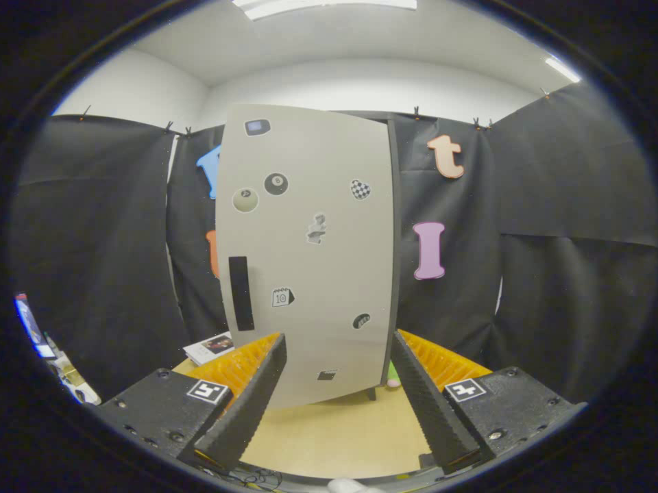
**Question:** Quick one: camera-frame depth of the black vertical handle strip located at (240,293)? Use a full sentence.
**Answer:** The range from the camera to the black vertical handle strip located at (240,293) is 36.9 cm.

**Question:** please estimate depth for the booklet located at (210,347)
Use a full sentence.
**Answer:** From the viewpoint of this photo, the booklet located at (210,347) is 73.2 cm away.

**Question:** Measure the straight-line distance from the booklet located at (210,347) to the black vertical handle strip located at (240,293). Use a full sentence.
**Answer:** The 3D distance between the booklet located at (210,347) and the black vertical handle strip located at (240,293) comes to 61.2 cm.

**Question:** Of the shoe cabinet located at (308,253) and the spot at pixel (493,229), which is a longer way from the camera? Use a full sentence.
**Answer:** Between the spot at pixel (493,229) and the shoe cabinet located at (308,253), the one that lies farther from the camera is the spot at pixel (493,229).

